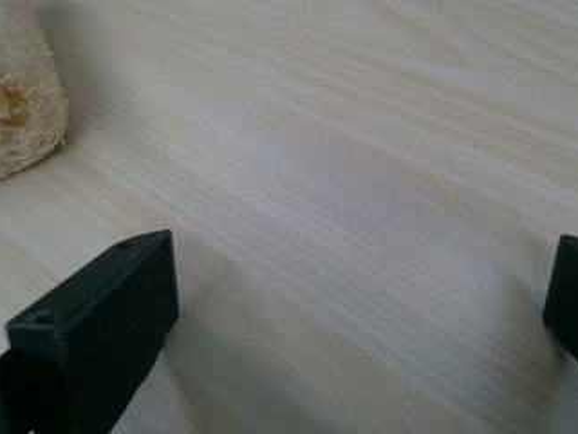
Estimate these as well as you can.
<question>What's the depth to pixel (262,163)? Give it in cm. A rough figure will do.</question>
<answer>~12 centimetres</answer>
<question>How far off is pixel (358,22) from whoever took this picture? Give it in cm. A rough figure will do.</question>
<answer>~15 centimetres</answer>
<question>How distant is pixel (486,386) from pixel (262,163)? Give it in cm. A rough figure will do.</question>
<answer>~8 centimetres</answer>
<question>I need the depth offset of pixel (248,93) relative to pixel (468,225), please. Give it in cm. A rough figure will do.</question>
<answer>~3 centimetres</answer>
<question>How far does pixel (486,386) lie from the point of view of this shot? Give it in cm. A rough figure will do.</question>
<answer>~9 centimetres</answer>
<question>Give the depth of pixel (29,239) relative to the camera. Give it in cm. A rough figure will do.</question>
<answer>~11 centimetres</answer>
